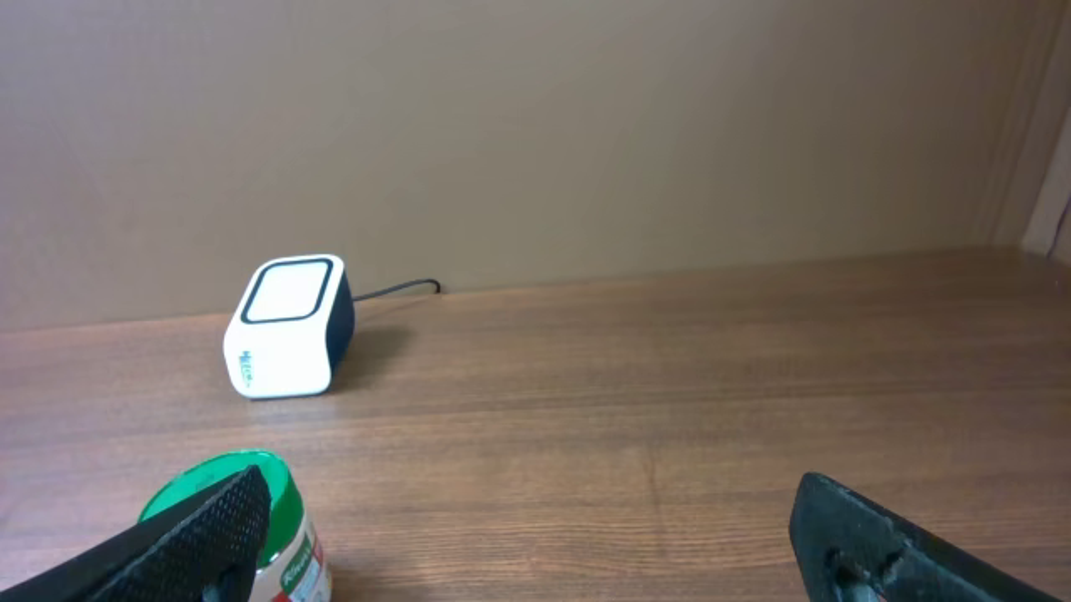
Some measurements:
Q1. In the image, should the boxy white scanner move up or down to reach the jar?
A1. down

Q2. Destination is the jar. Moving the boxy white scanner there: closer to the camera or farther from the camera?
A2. closer

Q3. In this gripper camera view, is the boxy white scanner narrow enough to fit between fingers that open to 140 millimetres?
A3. yes

